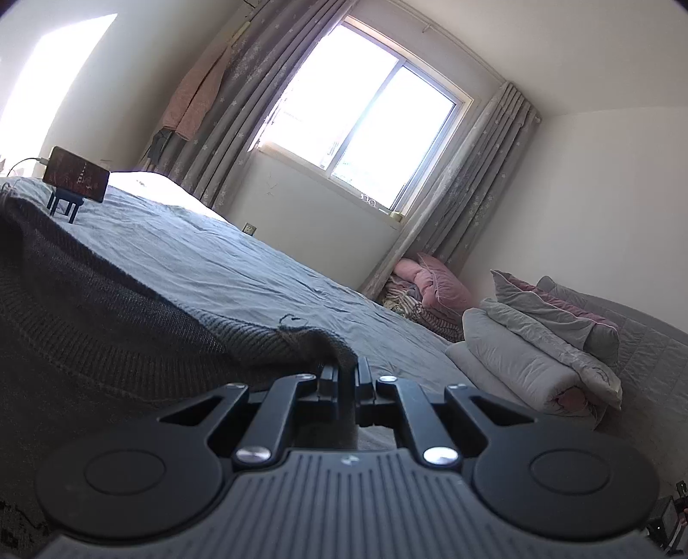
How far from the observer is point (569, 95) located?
1805mm

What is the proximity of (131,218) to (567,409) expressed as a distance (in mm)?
1330

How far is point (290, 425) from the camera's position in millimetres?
70

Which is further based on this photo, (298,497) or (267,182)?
(267,182)

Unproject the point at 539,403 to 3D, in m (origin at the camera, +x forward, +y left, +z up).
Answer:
(0.788, -0.576, -0.352)

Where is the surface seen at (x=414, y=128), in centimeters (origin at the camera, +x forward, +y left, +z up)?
(245.9, -58.0, 133.8)

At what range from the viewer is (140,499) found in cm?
3.7

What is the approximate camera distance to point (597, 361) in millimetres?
781

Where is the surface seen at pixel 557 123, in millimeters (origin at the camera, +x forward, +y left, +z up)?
(2140, -1893, 1456)

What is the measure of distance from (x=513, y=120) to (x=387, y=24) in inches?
54.15

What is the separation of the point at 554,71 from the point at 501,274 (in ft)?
6.31

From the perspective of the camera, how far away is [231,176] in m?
2.04

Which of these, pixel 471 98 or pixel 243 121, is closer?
pixel 243 121

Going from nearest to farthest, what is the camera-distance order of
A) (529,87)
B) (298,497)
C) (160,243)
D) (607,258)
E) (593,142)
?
(298,497) < (160,243) < (607,258) < (593,142) < (529,87)

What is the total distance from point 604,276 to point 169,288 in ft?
6.39

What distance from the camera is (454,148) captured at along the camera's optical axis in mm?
2395

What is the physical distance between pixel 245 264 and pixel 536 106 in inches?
117.40

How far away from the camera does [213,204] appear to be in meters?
2.07

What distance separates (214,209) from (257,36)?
4.530 ft

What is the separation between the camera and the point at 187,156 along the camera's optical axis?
6.342 ft

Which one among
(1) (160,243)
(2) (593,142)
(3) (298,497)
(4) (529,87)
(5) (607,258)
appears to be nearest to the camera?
(3) (298,497)

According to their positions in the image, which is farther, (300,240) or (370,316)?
(300,240)

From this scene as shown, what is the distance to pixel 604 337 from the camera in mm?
816
